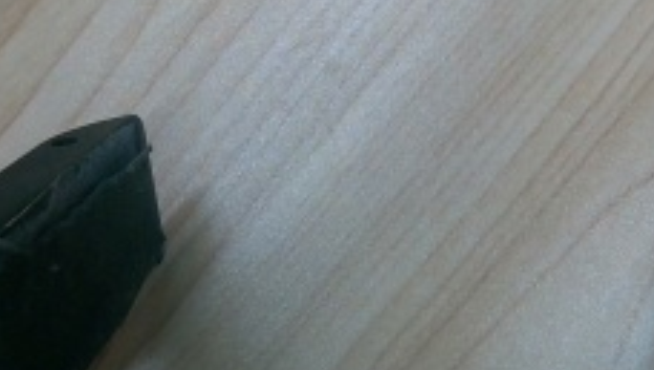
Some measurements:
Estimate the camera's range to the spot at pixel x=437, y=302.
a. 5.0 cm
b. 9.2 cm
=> b
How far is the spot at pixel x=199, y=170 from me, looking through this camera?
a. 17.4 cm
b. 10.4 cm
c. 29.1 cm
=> b
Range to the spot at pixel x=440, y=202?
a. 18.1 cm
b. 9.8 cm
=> b
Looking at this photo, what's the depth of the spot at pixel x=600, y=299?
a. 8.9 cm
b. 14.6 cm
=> a
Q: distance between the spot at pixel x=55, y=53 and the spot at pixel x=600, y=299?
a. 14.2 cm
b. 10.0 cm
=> b
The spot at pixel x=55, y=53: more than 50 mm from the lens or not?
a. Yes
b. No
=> a
